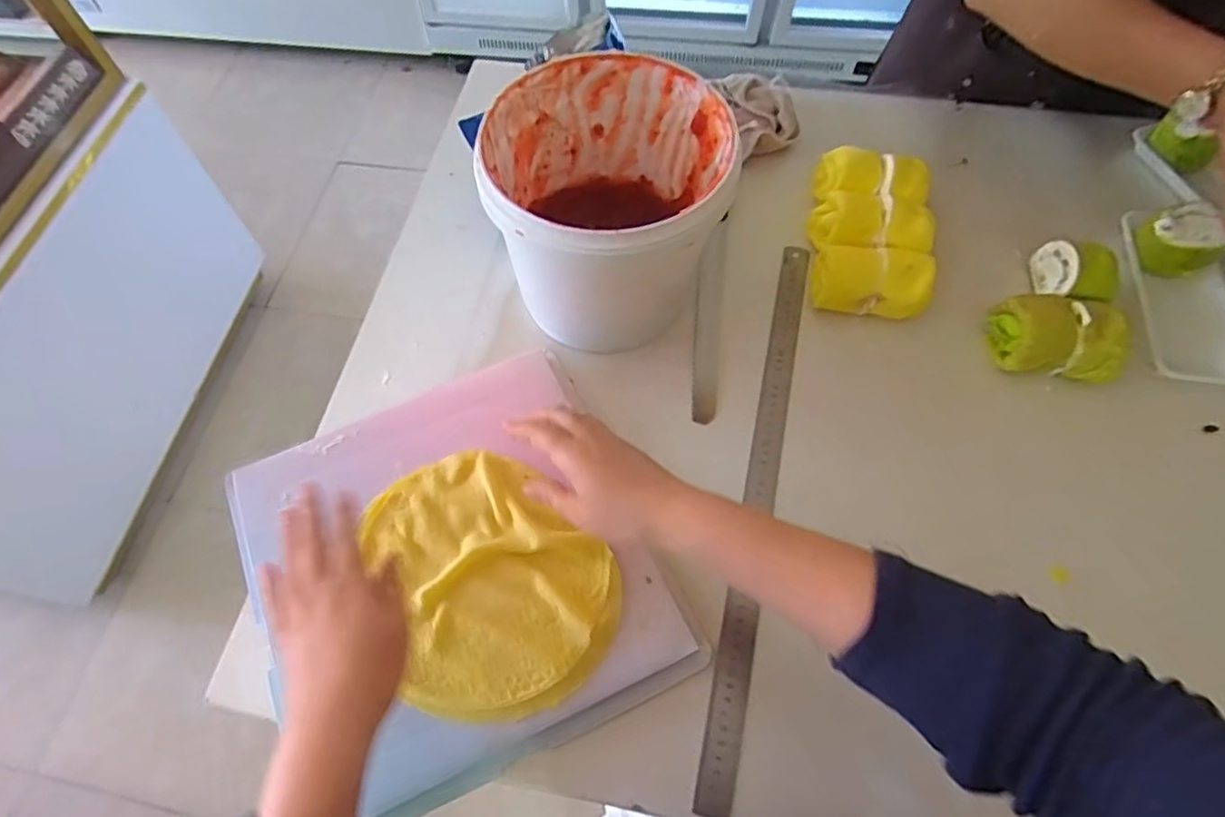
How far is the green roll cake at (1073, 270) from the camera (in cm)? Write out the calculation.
Opposite edges: (1027, 264), (1119, 274)
True size ≈ 8.8 cm
Apparent size = √((1119 − 1027)² + (274 − 264)²) = 93 px
Focal length ≈ 620 px
Distance from the camera = focal length × true size ÷ apparent size = 620 × 8.8 ÷ 93 = 58.7 cm
